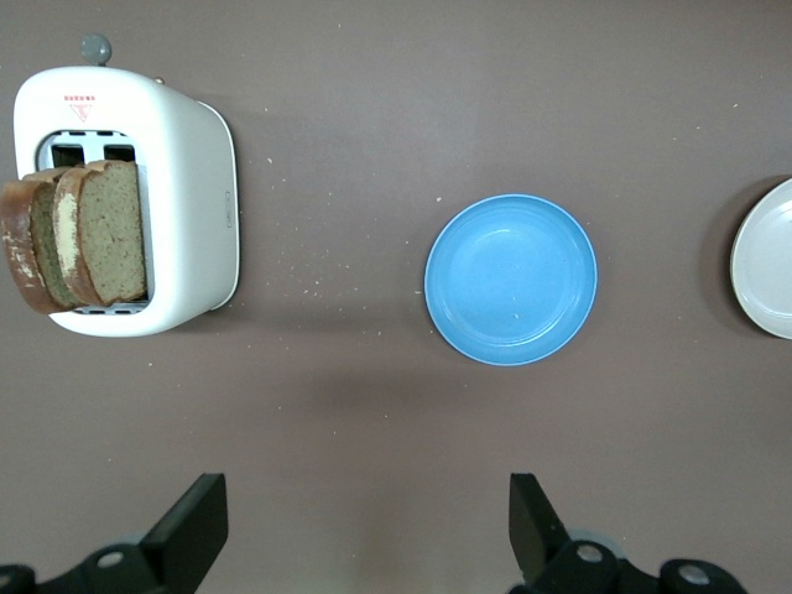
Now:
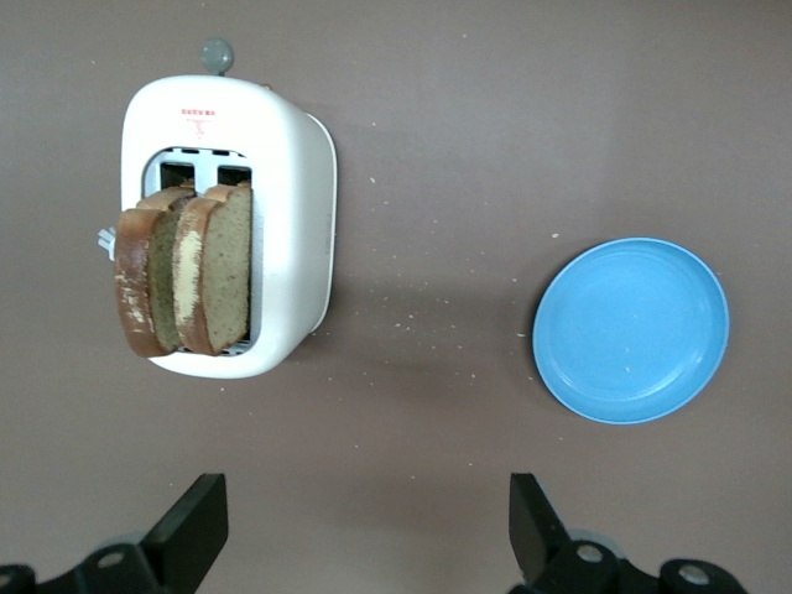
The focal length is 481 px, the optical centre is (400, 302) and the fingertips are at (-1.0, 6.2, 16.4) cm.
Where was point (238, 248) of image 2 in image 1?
[124, 214]
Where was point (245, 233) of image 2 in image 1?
[132, 202]
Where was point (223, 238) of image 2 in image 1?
[103, 202]
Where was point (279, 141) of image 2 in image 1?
[155, 120]
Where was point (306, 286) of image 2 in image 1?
[201, 251]
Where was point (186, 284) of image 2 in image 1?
[66, 239]
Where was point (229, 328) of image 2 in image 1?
[121, 284]
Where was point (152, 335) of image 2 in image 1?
[44, 290]
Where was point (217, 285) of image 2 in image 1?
[99, 242]
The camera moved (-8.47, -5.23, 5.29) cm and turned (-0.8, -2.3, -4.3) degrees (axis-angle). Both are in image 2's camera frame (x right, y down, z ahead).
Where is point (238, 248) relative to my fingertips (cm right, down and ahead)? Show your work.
Match in image 1: (124, 214)
Lens distortion: small
Without the rotation = (124, 214) rotated by (0.8, 2.3, 4.3) degrees = (156, 190)
Parallax in x = 156 - 238 = -82 px
Pixels from centre = 156 - 400 = -244 px
Depth = (focal length * move right - pixels from centre * move ahead) / parallax = (481 * (-8.47) - (-244) * 5.29) / (-82) = (-4074.07 - (-1290.76)) / (-82) = -2783.31 / (-82) = 33.9 cm
Right of the camera = (x - centre x) * depth / focal length = (238 - 400) * 33.9 / 481 = -11.4 cm
Down from the camera = (y - centre y) * depth / focal length = (248 - 302) * 33.9 / 481 = -3.8 cm
Offset = (right, down, depth) - fingertips = (-11.4, -3.8, 33.9) - (-1.0, 6.2, 16.4) = (-10.4, -10.0, 17.5) cm
Would closing now pinch that exact spot? no
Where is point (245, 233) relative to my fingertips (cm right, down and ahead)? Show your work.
Match in image 1: (132, 202)
Lens distortion: small
Without the rotation = (132, 202) rotated by (0.8, 2.3, 4.3) degrees = (164, 178)
Parallax in x = 164 - 245 = -81 px
Pixels from centre = 164 - 400 = -236 px
Depth = (focal length * move right - pixels from centre * move ahead) / parallax = (481 * (-8.47) - (-236) * 5.29) / (-81) = (-4074.07 - (-1248.44)) / (-81) = -2825.63 / (-81) = 34.9 cm
Right of the camera = (x - centre x) * depth / focal length = (245 - 400) * 34.9 / 481 = -11.2 cm
Down from the camera = (y - centre y) * depth / focal length = (233 - 302) * 34.9 / 481 = -5.0 cm
Offset = (right, down, depth) - fingertips = (-11.2, -5.0, 34.9) - (-1.0, 6.2, 16.4) = (-10.2, -11.2, 18.5) cm
Would closing now pinch that exact spot? no
